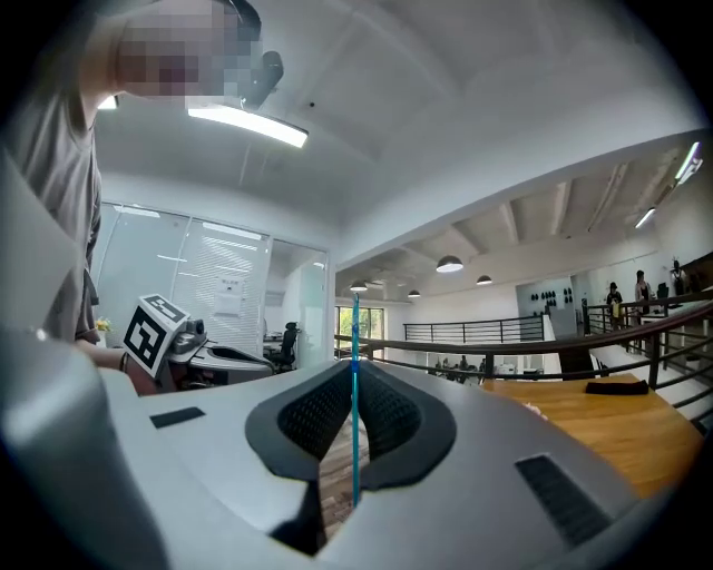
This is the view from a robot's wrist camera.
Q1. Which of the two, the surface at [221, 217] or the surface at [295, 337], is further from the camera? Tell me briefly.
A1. The surface at [295, 337] is further away.

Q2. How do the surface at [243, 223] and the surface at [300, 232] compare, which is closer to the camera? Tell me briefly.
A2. the surface at [243, 223]

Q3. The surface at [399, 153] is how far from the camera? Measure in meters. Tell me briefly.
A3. I'd estimate 2.0 m.

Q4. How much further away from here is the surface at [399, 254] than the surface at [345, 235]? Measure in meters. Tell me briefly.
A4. About 2.9 m further away.

